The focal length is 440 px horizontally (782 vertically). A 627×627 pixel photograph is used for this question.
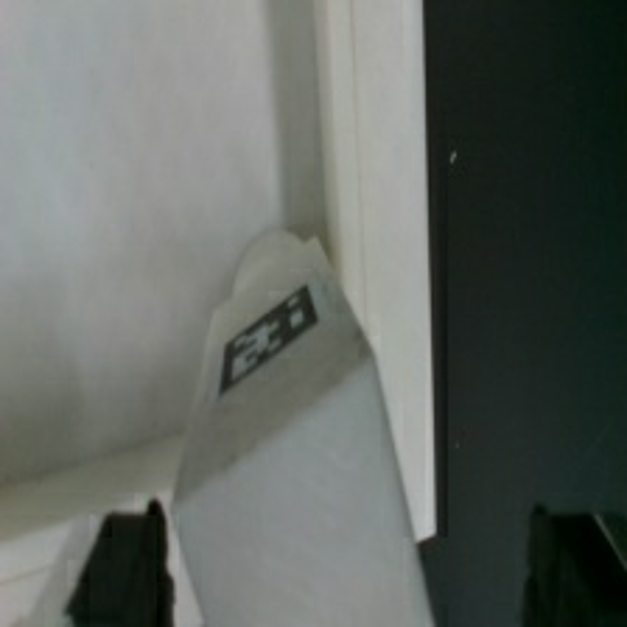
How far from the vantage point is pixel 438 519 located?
0.592 feet

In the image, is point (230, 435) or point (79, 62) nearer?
point (230, 435)

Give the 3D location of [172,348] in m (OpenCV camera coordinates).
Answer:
(-0.050, 0.008, 0.152)

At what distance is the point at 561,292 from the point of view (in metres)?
0.176

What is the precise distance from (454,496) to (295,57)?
0.115 meters

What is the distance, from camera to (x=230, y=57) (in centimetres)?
14.3

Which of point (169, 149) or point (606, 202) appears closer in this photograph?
point (169, 149)

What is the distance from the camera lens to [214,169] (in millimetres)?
146

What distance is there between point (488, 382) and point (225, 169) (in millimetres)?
111

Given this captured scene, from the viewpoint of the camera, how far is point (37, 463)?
151 millimetres

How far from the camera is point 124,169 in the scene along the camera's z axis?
0.466 ft

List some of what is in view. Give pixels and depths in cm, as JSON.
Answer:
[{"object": "black table", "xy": [533, 281], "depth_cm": 17.3}, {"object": "white panel", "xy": [113, 225], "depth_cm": 14.4}]

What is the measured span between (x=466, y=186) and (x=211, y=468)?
0.127 meters

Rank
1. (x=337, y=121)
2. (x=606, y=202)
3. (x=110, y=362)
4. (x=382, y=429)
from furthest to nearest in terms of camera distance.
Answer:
1. (x=606, y=202)
2. (x=110, y=362)
3. (x=337, y=121)
4. (x=382, y=429)

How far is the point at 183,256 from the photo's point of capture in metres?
0.149

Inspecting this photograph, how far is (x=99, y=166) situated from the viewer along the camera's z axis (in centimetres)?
14.1

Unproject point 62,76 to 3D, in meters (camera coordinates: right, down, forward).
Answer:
(-0.078, -0.040, 0.136)

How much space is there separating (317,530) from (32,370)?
124 mm
